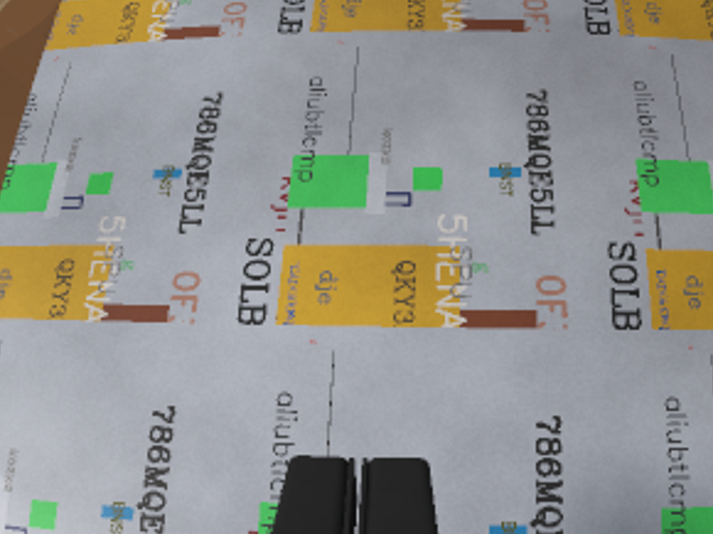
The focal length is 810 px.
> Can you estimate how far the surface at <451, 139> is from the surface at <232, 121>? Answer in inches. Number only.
2.4
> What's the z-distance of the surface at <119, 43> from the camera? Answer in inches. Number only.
9.3
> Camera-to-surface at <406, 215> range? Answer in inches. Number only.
7.9
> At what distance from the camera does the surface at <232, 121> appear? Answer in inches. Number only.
8.6
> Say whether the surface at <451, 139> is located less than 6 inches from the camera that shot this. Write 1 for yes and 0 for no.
0
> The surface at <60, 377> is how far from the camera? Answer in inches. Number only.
7.6
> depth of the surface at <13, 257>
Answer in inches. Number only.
8.2
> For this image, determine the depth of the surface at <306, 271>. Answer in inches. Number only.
7.8
